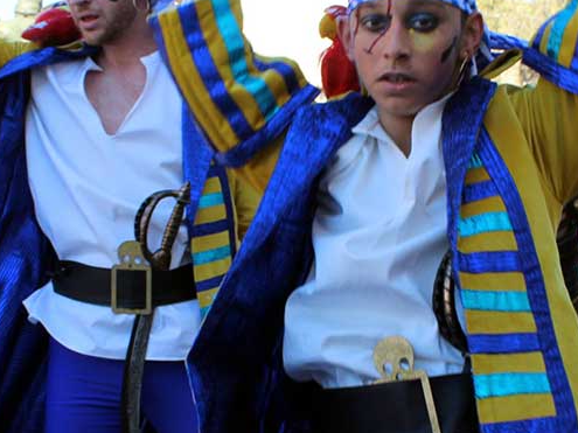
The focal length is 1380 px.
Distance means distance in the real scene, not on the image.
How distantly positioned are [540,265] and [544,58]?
0.37m

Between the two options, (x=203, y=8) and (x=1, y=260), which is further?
(x=1, y=260)

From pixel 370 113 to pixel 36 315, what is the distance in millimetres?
1295

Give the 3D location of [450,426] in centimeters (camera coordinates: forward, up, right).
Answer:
(230, -35, 27)

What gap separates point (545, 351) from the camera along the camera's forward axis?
223 centimetres

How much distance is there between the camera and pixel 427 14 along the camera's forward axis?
2.33 metres

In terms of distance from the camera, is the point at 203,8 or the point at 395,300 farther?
the point at 203,8

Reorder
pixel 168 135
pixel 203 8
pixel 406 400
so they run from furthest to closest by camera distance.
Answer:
pixel 168 135 → pixel 203 8 → pixel 406 400

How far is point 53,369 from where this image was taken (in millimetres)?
3358

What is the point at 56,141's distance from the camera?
11.4 ft

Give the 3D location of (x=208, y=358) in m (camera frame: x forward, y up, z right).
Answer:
(2.46, -0.25, -0.14)

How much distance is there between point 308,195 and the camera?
2444 mm

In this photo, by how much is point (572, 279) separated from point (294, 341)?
2535 mm

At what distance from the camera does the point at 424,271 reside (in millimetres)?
2361

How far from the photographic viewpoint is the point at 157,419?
3225mm

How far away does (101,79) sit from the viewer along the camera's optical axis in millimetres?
3541

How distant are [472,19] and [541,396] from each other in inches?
26.5

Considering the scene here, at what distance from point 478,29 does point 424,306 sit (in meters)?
0.50

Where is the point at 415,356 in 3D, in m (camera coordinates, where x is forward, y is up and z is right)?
(2.34, -0.24, 0.22)

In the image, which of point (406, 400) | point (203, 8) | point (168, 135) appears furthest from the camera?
point (168, 135)

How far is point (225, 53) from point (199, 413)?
77cm

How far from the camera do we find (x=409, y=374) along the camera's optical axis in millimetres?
2323

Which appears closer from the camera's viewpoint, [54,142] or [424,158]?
[424,158]
